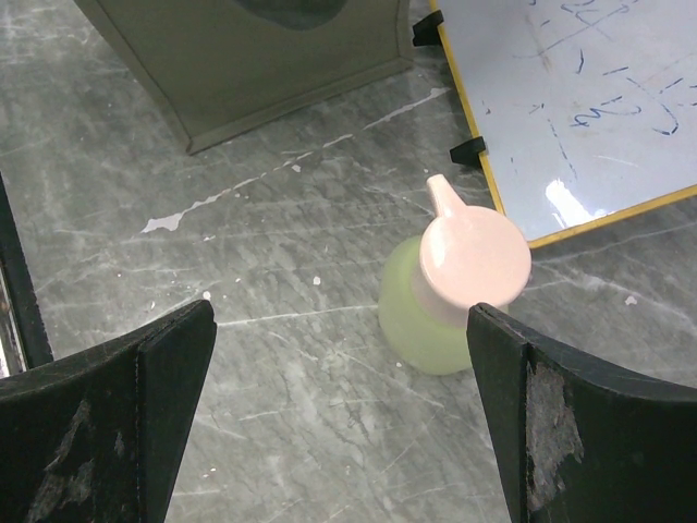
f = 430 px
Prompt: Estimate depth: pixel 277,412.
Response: about 33.6 centimeters

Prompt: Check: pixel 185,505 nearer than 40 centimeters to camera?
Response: yes

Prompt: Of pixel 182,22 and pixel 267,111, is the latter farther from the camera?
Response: yes

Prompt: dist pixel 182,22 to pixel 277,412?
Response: about 30.0 centimeters

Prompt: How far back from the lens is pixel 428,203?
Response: about 39.1 centimeters

